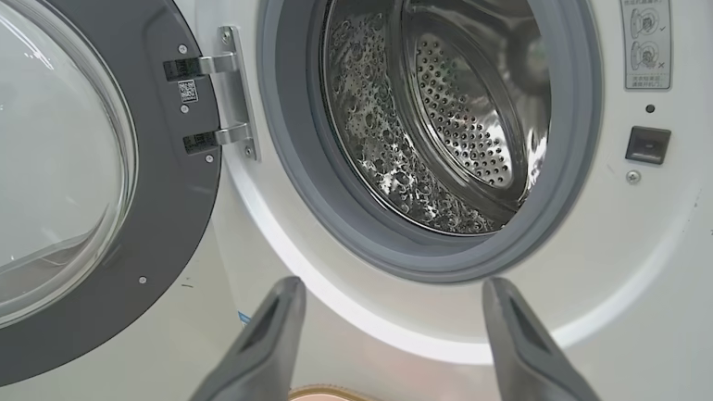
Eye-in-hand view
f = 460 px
For pixel (313, 207) and the washing machine located at (710, 307), which is farther from the camera?
Answer:
pixel (313, 207)
I wonder if pixel (291, 139) is further away from the camera than pixel (671, 136).
Answer:
yes
depth from camera for pixel (517, 132)
Answer:
approx. 26.6 in
If you measured straight from the washing machine located at (710, 307) to pixel (291, 139) with a ruler, what would you get?
Answer:
approx. 14.8 in
Give me the range from the camera to pixel (52, 345).
Answer:
approx. 16.1 in
Pixel (342, 232) is how far from the camera?
Answer:
approx. 18.1 in
